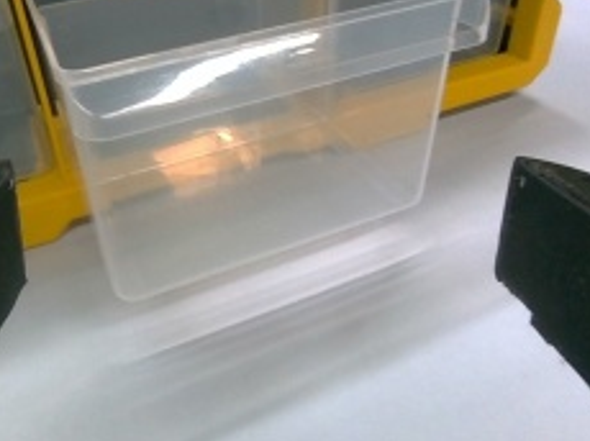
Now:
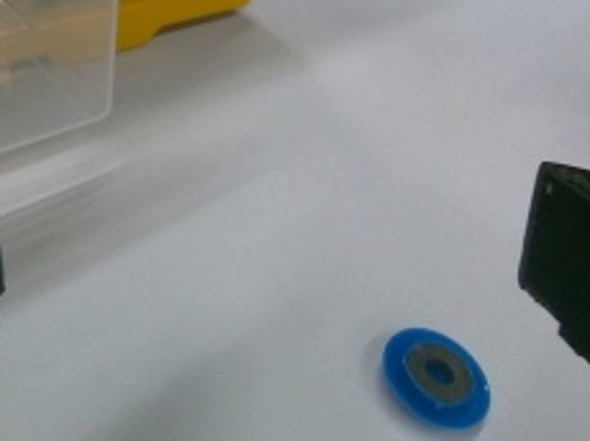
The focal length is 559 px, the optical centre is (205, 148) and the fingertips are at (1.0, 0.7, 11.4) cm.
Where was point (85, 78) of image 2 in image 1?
[386, 165]
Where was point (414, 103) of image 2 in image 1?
out of view
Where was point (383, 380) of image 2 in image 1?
out of view
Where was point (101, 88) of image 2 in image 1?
[407, 176]
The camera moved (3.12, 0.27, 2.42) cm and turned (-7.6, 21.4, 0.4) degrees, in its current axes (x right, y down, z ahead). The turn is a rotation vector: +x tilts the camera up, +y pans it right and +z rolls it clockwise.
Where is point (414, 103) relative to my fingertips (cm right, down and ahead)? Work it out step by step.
Match in image 1: out of view, so can't triangulate
Depth ~ 27.3 cm
Right of the camera = (x - centre x) * depth / focal length = (414 - 205) * 27.3 / 559 = 10.2 cm
Down from the camera = (y - centre y) * depth / focal length = (103 - 148) * 27.3 / 559 = -2.2 cm
Offset = (right, down, depth) - fingertips = (10.2, -2.2, 27.3) - (1.0, 0.7, 11.4) = (9.2, -2.9, 15.9) cm
Between the fingers? no
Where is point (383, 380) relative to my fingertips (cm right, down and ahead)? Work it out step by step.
Match in image 1: out of view, so can't triangulate
Depth ~ 15.6 cm
Right of the camera = (x - centre x) * depth / focal length = (383 - 205) * 15.6 / 559 = 5.0 cm
Down from the camera = (y - centre y) * depth / focal length = (380 - 148) * 15.6 / 559 = 6.5 cm
Offset = (right, down, depth) - fingertips = (5.0, 6.5, 15.6) - (1.0, 0.7, 11.4) = (4.0, 5.8, 4.2) cm
Between the fingers? no
